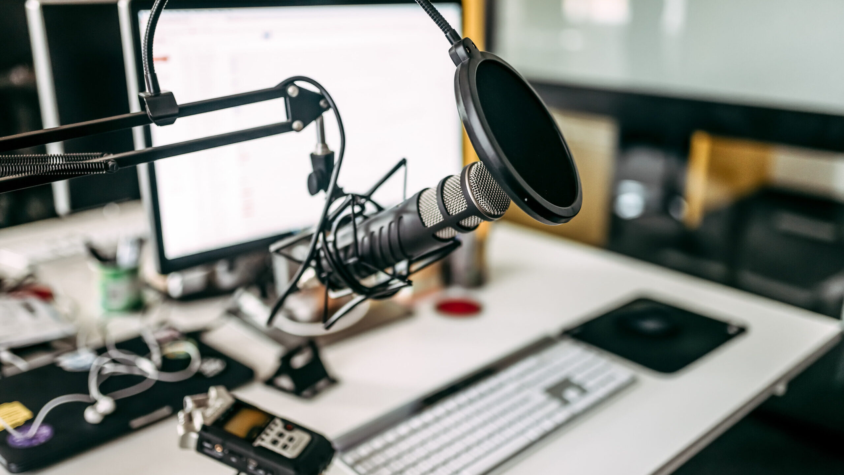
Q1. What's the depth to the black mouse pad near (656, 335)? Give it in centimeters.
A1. 119.2cm

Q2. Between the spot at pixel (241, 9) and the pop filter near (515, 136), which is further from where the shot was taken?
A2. the spot at pixel (241, 9)

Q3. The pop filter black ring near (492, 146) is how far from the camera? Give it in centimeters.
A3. 68.2cm

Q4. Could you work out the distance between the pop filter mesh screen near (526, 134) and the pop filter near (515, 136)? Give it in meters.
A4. 0.019m

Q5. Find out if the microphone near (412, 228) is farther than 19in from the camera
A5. yes

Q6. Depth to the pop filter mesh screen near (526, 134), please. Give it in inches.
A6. 28.9in

